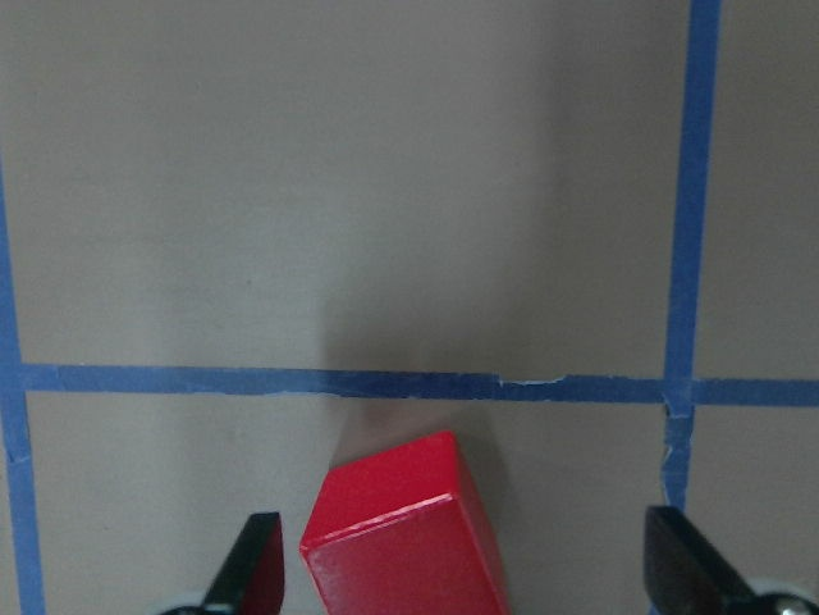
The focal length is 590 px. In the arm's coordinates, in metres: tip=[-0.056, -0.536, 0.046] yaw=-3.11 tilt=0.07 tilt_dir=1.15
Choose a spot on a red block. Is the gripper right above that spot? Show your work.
Red block: pixel (399, 538)
Going straight down, the gripper lands at: (457, 504)
Offset right in the picture ≈ -0.017 m
Offset up in the picture ≈ -0.010 m
Picture right, in the arm's axes = (cos(yaw), sin(yaw)) = (cos(-3.11), sin(-3.11)) = (-1.000, -0.032)
Picture up, in the arm's axes = (-sin(yaw), cos(yaw)) = (0.032, -1.000)
Move = offset right · picture right + offset up · picture up = -0.017 · (-1.000, -0.032) + (-0.010) · (0.032, -1.000) = (0.017, 0.011) m
New position = tip + move = (-0.056, -0.536) + (0.017, 0.011) = (-0.039, -0.525) m
Length of the move = √(0.017² + 0.011²) = 0.02025 m
Lined up (within 0.02 m)? 0.02025 ≥ 0.02, so no
